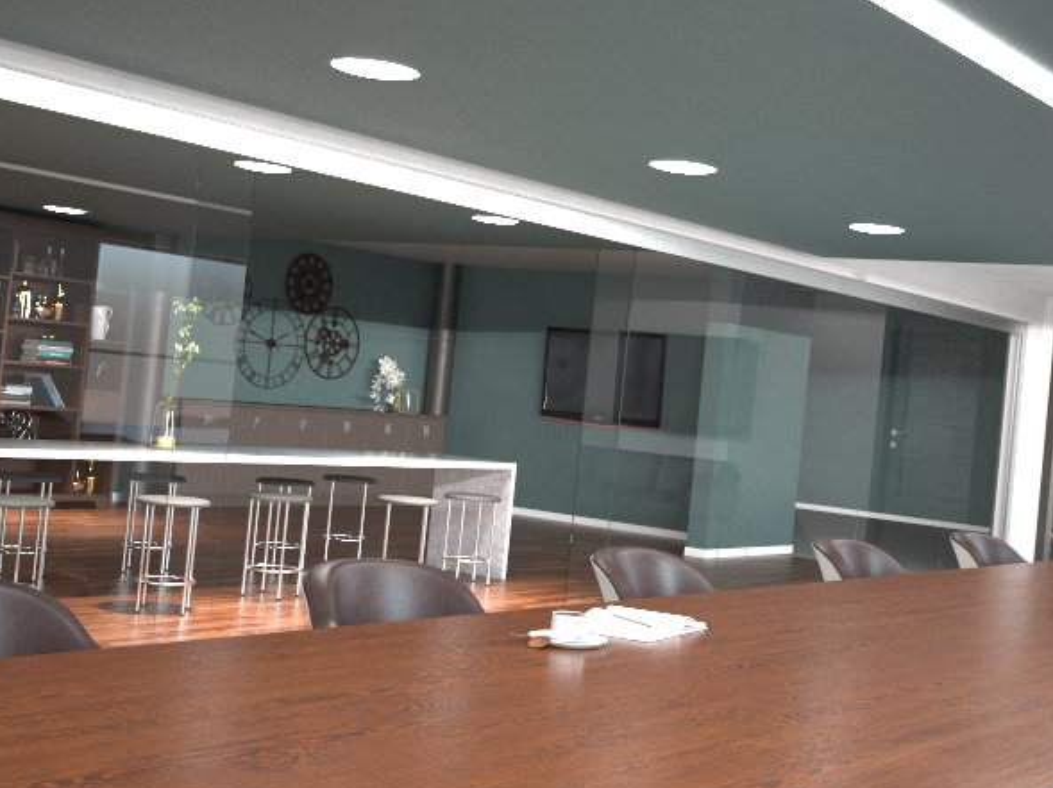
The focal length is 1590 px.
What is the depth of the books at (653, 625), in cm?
319.2
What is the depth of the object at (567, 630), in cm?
291.8
